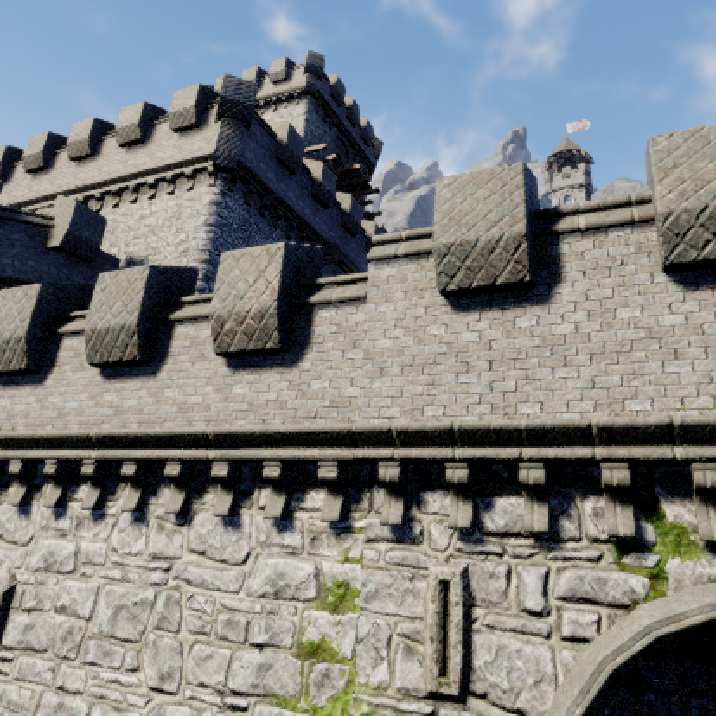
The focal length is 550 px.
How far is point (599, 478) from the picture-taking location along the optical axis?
6986mm

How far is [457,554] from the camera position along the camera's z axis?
756cm

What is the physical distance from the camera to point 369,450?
812 centimetres

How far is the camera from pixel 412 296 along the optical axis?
842cm

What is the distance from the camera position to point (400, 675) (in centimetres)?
748

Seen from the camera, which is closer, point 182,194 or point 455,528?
point 455,528

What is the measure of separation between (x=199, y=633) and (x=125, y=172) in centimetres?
2036

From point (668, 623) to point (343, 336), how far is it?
562 cm

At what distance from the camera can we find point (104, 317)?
10.7m

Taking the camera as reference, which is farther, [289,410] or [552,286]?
[289,410]

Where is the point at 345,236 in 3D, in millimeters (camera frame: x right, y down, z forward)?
(-627, -6611, 29420)

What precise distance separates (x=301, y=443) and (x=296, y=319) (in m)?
2.07

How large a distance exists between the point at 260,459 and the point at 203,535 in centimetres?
174

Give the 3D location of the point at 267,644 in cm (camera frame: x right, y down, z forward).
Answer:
(-127, 411, 850)

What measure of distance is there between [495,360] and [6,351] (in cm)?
1008

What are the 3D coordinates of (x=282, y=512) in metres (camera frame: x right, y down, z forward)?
(-1.12, 2.34, 8.82)

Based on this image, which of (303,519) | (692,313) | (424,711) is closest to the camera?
(692,313)

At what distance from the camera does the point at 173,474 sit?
974 cm

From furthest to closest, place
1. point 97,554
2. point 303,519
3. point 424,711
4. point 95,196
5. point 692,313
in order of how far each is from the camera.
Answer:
point 95,196
point 97,554
point 303,519
point 424,711
point 692,313

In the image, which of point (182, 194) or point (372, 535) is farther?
point (182, 194)

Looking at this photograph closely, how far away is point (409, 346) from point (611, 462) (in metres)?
3.16

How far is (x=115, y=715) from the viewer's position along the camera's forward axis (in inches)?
368

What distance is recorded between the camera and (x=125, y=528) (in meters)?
10.4
